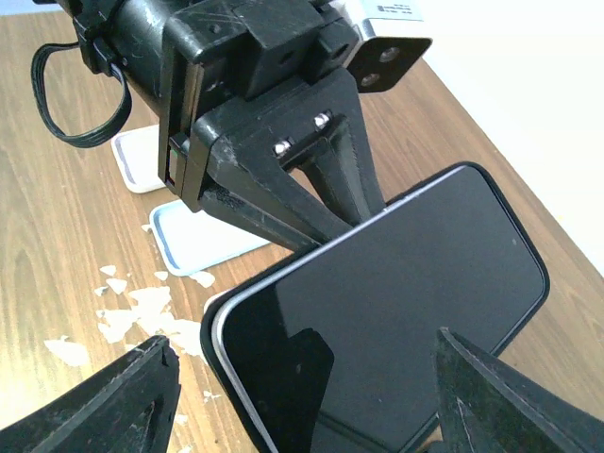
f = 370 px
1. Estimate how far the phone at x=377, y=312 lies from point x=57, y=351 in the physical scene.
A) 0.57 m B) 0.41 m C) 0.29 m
C)
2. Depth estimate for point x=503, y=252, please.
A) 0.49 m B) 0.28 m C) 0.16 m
C)
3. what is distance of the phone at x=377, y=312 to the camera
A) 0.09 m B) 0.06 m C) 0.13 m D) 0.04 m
C)
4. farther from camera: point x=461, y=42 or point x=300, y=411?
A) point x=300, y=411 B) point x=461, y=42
B)
